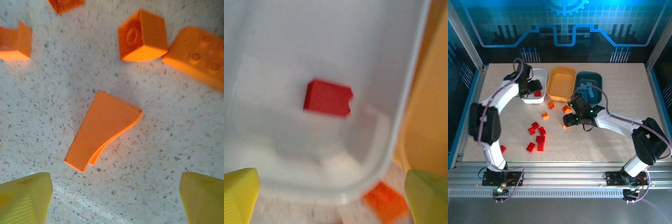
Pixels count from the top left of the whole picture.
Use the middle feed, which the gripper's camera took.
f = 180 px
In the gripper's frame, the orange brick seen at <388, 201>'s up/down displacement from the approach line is 8.9 cm down.
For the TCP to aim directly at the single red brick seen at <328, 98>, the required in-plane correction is 0.4 cm to the left and 0.6 cm up.
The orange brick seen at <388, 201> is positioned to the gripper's right.
